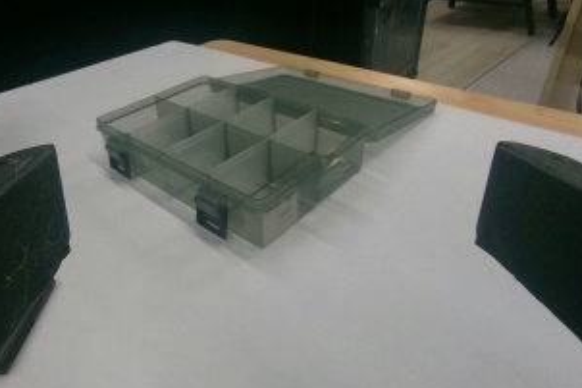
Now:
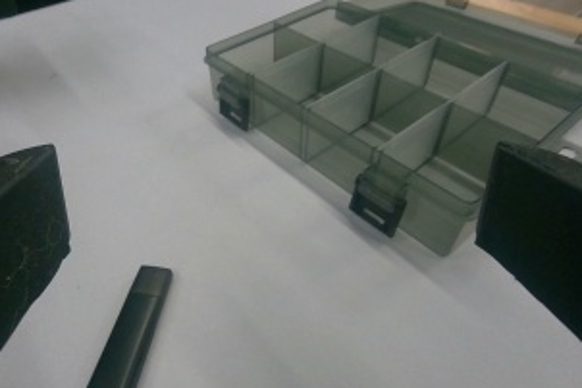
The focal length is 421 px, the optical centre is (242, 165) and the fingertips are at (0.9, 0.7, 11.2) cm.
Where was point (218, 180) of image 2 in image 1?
[103, 215]
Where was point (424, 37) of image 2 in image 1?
[264, 98]
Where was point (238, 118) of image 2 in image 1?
[123, 169]
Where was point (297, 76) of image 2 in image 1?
[170, 133]
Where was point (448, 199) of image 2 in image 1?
[247, 200]
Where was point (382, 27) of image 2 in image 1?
[240, 94]
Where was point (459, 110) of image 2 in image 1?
[277, 145]
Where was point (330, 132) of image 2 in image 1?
[176, 167]
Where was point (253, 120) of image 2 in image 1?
[135, 170]
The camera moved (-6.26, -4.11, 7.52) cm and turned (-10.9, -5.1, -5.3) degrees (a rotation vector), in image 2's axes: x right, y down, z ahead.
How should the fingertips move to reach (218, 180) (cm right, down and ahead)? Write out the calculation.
In image 1: (103, 215)
Lens distortion: small
Corrected for the turn = (103, 215) rotated by (10.9, 5.1, 5.3) degrees = (143, 123)
Parallax in x = 143 - 218 = -75 px
Pixels from centre = 143 - 242 = -99 px
Depth = (focal length × move right - pixels from centre × move ahead) / parallax = (421 × (-6.26) - (-99) × 7.52) / (-75) = (-2635.46 - (-744.48)) / (-75) = -1890.98 / (-75) = 25.2 cm
Right of the camera = (x - centre x) × depth / focal length = (218 - 242) × 25.2 / 421 = -1.4 cm
Down from the camera = (y - centre y) × depth / focal length = (180 - 165) × 25.2 / 421 = 0.9 cm
Offset = (right, down, depth) - fingertips = (-1.4, 0.9, 25.2) - (0.9, 0.7, 11.2) = (-2.3, 0.2, 14.0) cm
Between the fingers? no
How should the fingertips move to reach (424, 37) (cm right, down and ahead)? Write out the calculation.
In image 1: (264, 98)
Lens distortion: small
Corrected for the turn = (264, 98) rotated by (10.9, 5.1, 5.3) degrees = (314, 16)
Parallax in x = 314 - 424 = -110 px
Pixels from centre = 314 - 242 = 72 px
Depth = (focal length × move right - pixels from centre × move ahead) / parallax = (421 × (-6.26) - 72 × 7.52) / (-110) = (-2635.46 - 541.44) / (-110) = -3176.9 / (-110) = 28.9 cm
Right of the camera ≈ 12.7 cm
Down from the camera ≈ -8.8 cm
Offset = (right, down, depth) - fingertips = (12.7, -8.8, 28.9) - (0.9, 0.7, 11.2) = (11.8, -9.5, 17.7) cm
Between the fingers? no
